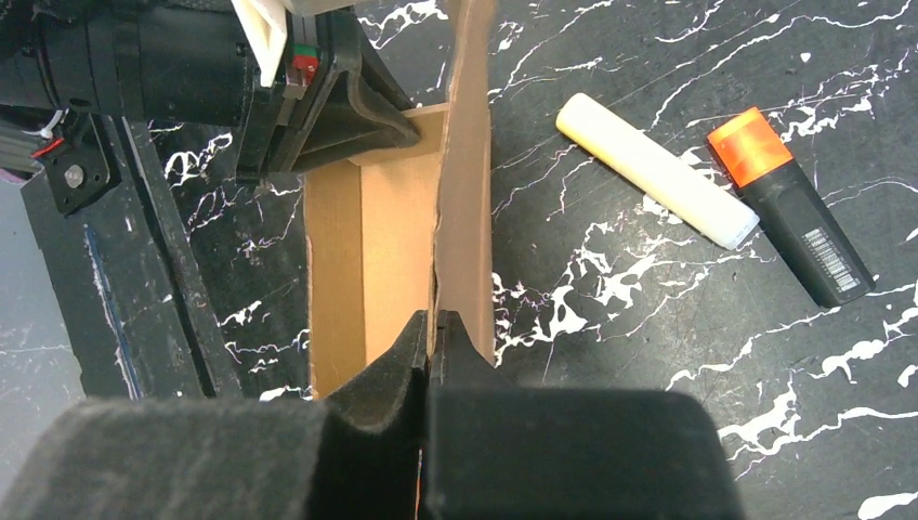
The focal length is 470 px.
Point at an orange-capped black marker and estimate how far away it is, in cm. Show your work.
Location: (804, 233)
Edge pixels: (730, 120), (848, 300)
Apparent span = √((848 - 730)² + (300 - 120)²) = 215 px
True span ≈ 10.4 cm
Depth = focal length · true span / apparent span = 470 · 10.4 / 215 = 22.7 cm
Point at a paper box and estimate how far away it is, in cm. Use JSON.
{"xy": [396, 205], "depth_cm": 27.9}
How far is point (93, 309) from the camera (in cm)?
40.0
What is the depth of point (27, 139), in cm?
41.5
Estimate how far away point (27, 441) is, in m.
0.421
